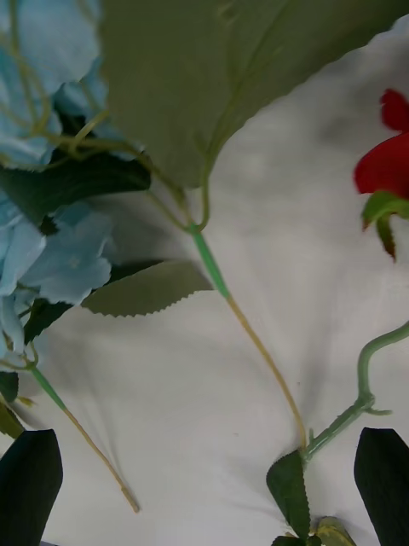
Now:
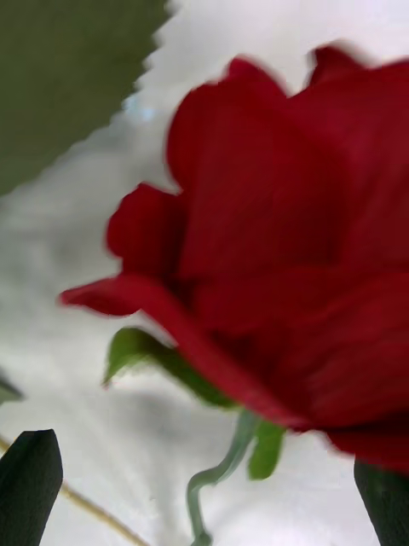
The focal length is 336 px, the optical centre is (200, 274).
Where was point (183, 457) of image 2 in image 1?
[336, 346]
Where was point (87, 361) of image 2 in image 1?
[273, 256]
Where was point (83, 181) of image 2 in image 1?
[306, 101]
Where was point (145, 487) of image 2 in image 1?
[295, 373]
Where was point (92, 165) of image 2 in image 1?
[317, 87]
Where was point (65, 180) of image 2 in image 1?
[291, 100]
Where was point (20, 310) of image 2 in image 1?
[227, 212]
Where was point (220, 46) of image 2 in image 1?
out of view
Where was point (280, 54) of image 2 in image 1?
out of view
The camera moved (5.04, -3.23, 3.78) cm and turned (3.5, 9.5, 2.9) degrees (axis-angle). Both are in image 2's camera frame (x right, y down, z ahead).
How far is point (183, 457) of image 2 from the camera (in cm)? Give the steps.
Same point in image 1: (336, 346)
Lens distortion: small
Without the rotation = (336, 346) rotated by (-3.5, -9.5, -2.9) degrees = (280, 358)
Shift in y = 358 - 457 = -99 px
Pixels from centre = 358 - 274 = 84 px
Depth = (focal length * move down - pixels from centre * move ahead) / shift = (336 * (-3.23) - 84 * 3.78) / (-99) = (-1085.28 - 317.52) / (-99) = -1402.8 / (-99) = 14.2 cm
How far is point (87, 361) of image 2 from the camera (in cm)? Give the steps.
Same point in image 1: (273, 256)
Lens distortion: small
Without the rotation = (273, 256) rotated by (-3.5, -9.5, -2.9) degrees = (216, 275)
Shift in x = 216 - 87 = 129 px
Pixels from centre = 216 - 200 = 16 px
Depth = (focal length * move right - pixels from centre * move ahead) / shift = (336 * 5.04 - 16 * 3.78) / 129 = (1693.44 - 60.48) / 129 = 1632.96 / 129 = 12.7 cm
